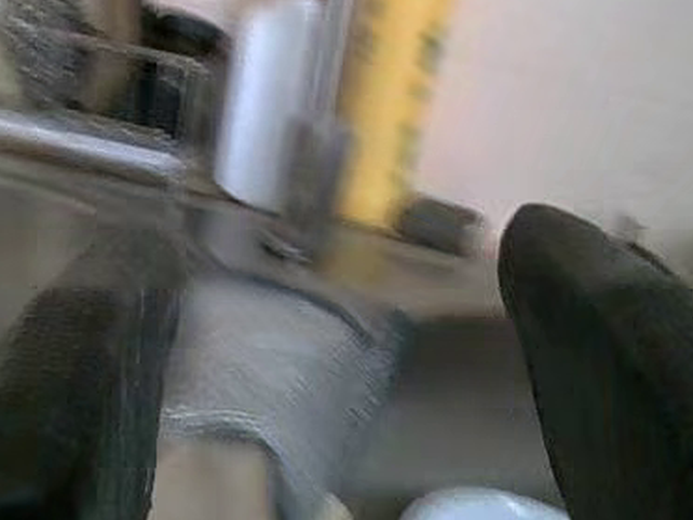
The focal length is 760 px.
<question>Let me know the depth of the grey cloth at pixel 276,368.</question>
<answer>29.1 cm</answer>
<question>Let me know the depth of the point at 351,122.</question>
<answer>45.9 cm</answer>
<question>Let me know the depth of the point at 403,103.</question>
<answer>46.0 cm</answer>
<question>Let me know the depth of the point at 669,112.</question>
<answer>51.9 cm</answer>
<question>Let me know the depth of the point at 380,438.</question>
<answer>40.3 cm</answer>
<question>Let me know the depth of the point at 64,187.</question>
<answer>44.6 cm</answer>
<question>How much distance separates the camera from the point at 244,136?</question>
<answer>46.3 cm</answer>
